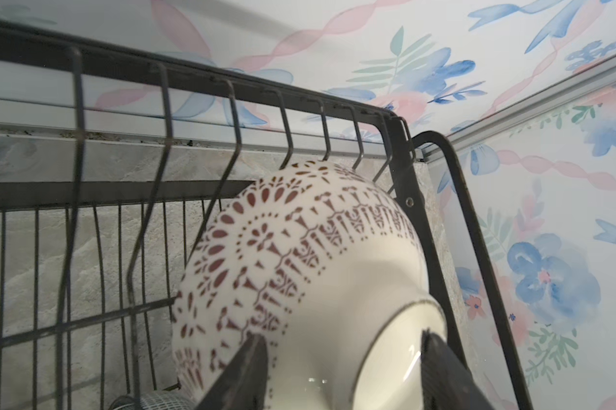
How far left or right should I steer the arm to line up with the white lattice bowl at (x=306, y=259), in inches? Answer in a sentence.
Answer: Laterally, the white lattice bowl at (x=306, y=259) lies away from the gripper tips by 0.5 inches to the left.
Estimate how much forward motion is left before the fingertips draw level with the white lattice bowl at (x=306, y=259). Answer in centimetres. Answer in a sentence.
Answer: For the fingertips to be even with the white lattice bowl at (x=306, y=259), the arm must advance 1.4 centimetres.
